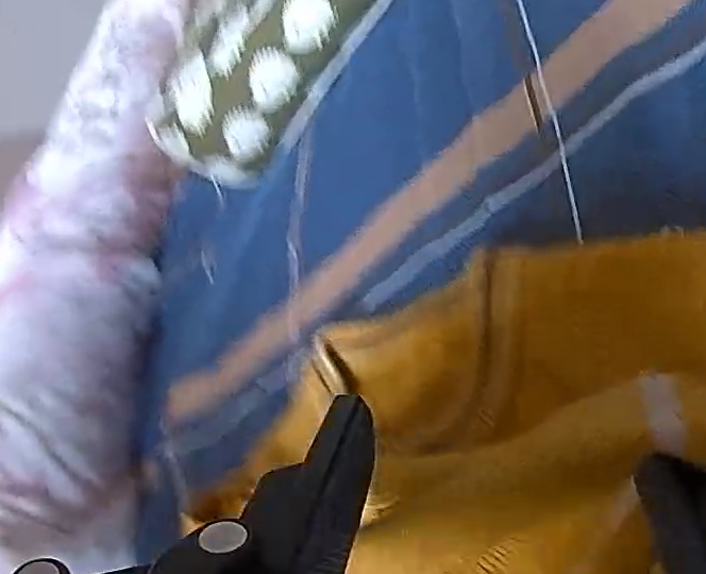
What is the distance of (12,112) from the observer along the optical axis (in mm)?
1758

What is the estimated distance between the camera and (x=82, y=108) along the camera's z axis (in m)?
0.831

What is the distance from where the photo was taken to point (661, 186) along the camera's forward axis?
0.162m

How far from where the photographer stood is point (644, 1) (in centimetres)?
18.3

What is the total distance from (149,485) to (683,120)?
58.6 centimetres

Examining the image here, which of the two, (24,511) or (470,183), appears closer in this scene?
(470,183)

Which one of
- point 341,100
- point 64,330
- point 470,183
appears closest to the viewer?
point 470,183

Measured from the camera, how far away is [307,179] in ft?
1.383

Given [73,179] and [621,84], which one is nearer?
[621,84]

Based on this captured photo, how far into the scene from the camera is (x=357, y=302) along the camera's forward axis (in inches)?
12.28

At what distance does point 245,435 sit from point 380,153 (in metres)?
0.195

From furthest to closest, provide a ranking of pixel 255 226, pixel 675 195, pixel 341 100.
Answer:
pixel 255 226 → pixel 341 100 → pixel 675 195

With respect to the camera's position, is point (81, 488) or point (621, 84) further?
point (81, 488)

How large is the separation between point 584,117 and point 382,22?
219 millimetres

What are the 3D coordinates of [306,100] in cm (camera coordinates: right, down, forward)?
(-3.6, -13.1, 45.1)

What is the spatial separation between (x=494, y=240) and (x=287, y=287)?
201 millimetres

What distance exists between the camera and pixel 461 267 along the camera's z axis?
238 millimetres

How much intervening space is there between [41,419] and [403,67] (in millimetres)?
474

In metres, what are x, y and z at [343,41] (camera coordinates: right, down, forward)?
(-0.011, -0.162, 0.415)

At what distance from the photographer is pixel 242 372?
1.413 ft

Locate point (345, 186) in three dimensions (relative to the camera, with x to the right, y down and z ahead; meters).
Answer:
(-0.005, -0.056, 0.362)

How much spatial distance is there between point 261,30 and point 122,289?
367 mm

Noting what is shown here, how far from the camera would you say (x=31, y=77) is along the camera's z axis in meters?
1.845
